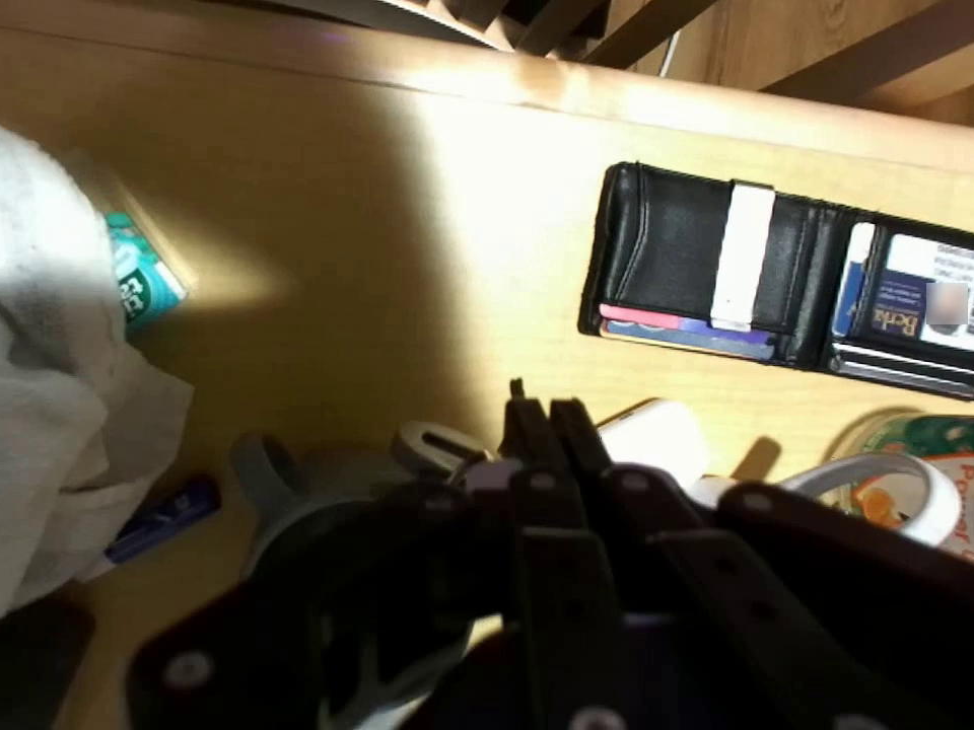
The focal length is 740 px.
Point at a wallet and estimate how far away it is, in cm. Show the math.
Pixel: (747, 272)
Edges: (798, 368), (827, 201)
Span in the image = sqrt((827 - 798)^2 + (368 - 201)^2) = 169 px
Actual span: about 8.2 cm
Depth = focal length * actual span / span in the image = 740 * 8.2 / 169 = 35.9 cm
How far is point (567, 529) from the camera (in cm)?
10.8
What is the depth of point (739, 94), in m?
0.357
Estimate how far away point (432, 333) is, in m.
0.351
